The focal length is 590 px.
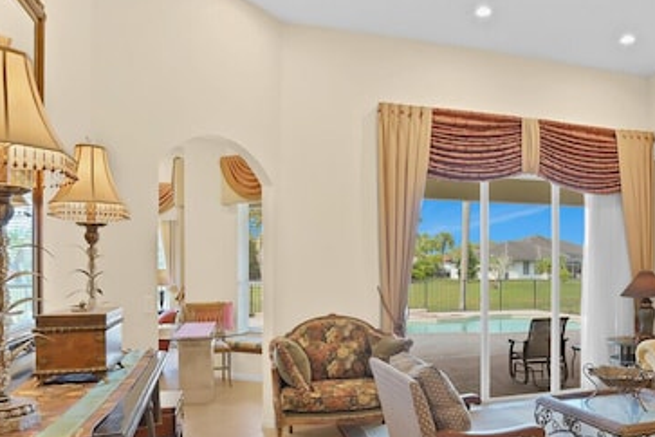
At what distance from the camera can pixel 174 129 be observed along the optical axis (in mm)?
4641

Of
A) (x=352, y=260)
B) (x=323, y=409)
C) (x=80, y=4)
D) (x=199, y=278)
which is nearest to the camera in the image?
(x=80, y=4)

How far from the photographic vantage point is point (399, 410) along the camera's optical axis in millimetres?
3251

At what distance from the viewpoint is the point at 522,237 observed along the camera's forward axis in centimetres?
633

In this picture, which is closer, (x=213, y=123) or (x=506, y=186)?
(x=213, y=123)

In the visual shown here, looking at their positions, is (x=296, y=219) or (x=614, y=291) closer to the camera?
(x=296, y=219)

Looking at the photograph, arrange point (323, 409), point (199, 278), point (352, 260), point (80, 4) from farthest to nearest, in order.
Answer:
1. point (199, 278)
2. point (352, 260)
3. point (323, 409)
4. point (80, 4)

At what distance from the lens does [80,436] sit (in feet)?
5.32

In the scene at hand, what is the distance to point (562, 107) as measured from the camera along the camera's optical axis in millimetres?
6145

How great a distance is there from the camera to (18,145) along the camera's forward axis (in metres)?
1.70

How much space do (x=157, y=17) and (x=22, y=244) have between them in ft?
7.86

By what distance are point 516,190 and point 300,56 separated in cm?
273

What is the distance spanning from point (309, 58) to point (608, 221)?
3.78 m

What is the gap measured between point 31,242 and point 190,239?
5325 mm

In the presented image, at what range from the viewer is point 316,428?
5169mm

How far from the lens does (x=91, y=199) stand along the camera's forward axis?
9.82 feet

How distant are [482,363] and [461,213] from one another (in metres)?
1.60

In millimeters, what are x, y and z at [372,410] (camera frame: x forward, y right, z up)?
(4643, 368, -1516)

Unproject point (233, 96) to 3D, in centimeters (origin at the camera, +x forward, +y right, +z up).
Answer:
(504, -75, 101)

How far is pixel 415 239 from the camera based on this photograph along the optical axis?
5.59 metres

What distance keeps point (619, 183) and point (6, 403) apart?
19.9ft

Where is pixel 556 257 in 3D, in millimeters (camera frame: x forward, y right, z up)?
(6310, 2561, -433)

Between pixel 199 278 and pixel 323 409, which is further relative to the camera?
pixel 199 278
